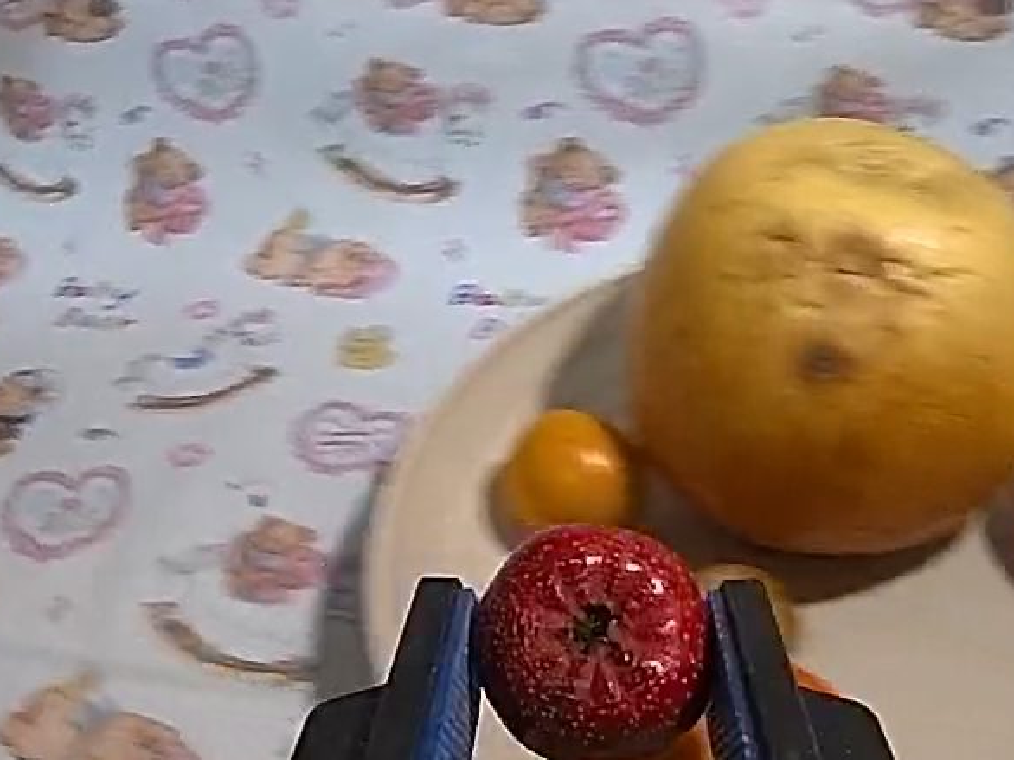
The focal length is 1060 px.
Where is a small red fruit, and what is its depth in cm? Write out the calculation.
Location: (594, 617)
Edges: (474, 644), (706, 644)
Apparent size = 706 - 474 = 232 px
Actual size: about 2.5 cm
Distance = focal length * actual size / apparent size = 1060 * 2.5 / 232 = 11.4 cm
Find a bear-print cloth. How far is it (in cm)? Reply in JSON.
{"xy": [94, 163], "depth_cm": 32.0}
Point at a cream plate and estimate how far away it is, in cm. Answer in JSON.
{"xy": [980, 663], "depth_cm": 18.8}
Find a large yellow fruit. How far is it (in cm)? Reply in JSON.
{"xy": [845, 303], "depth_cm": 17.2}
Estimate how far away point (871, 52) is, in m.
0.28
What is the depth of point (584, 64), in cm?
29.2
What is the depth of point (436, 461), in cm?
21.3
